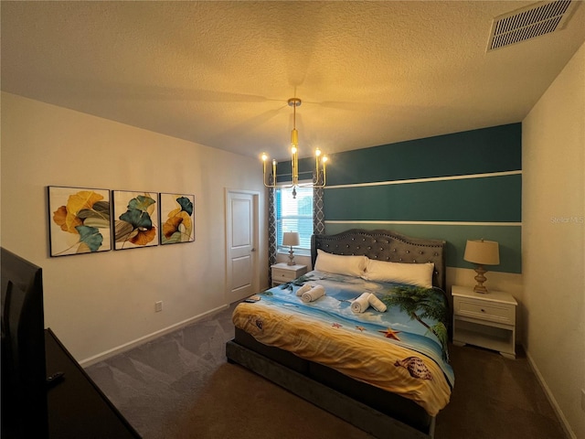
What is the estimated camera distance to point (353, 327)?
76.7 inches

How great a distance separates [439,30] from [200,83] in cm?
168

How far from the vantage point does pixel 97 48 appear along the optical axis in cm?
149

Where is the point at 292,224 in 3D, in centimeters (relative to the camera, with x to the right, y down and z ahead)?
(-1, 10, 464)

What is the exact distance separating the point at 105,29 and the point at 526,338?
14.6ft

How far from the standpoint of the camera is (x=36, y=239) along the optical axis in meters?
2.14

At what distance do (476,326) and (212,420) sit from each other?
3155 mm

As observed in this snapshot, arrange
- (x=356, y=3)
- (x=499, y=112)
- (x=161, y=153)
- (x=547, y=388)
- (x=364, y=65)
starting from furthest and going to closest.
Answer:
(x=161, y=153) > (x=499, y=112) > (x=547, y=388) > (x=364, y=65) > (x=356, y=3)

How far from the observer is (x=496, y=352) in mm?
2596

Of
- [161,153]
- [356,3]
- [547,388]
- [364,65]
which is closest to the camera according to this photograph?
[356,3]

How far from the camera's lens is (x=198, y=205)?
137 inches

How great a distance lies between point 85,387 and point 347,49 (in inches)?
91.7

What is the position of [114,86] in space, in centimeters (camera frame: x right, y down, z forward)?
(-145, -109, 193)

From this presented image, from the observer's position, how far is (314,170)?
4141 mm

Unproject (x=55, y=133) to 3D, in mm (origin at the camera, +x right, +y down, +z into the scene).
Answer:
(-2256, -821, 2246)

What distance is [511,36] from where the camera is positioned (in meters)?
1.40

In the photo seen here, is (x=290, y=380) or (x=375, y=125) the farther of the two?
(x=375, y=125)

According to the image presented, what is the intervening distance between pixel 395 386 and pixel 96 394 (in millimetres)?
1654

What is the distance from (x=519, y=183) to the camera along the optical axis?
2770mm

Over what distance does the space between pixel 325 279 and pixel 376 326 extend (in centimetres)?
127

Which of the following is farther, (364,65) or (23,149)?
(23,149)

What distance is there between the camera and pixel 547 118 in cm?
204
